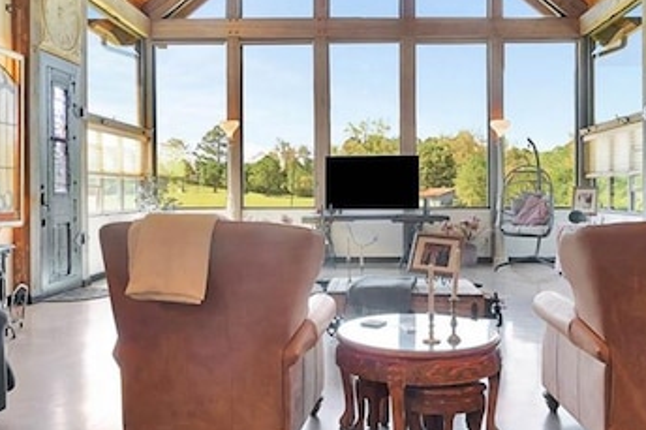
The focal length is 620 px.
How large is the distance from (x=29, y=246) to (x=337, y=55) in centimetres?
485

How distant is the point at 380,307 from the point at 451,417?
75.7 inches

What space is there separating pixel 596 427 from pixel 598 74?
7.20 metres

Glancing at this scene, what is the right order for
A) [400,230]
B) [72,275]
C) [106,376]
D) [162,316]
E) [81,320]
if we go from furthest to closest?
1. [400,230]
2. [72,275]
3. [81,320]
4. [106,376]
5. [162,316]

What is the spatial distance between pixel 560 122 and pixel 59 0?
6636 millimetres

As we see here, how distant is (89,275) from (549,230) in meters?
5.73

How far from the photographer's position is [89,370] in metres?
3.92

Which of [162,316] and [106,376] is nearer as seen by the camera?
[162,316]

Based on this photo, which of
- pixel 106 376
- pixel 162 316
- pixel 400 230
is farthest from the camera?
pixel 400 230

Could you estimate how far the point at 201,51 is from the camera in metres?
9.12

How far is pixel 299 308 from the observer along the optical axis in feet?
7.77

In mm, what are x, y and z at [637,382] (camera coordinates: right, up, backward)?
(1190, -629, -2305)

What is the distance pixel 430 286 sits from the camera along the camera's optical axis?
2655mm

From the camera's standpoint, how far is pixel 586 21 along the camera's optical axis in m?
8.29

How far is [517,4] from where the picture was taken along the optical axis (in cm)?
868

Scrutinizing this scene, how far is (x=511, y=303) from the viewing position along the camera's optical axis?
5.69 metres

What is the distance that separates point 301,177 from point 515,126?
3185 mm

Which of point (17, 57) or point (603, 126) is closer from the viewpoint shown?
point (17, 57)

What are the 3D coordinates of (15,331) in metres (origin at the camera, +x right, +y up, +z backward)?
(-2.33, -0.88, -4.98)

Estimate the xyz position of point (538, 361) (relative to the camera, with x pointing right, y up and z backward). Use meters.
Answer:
(1.36, -0.92, -3.88)

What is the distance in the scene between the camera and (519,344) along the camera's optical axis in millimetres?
4276

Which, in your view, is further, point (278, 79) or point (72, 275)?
point (278, 79)

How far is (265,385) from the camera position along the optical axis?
2.37 metres
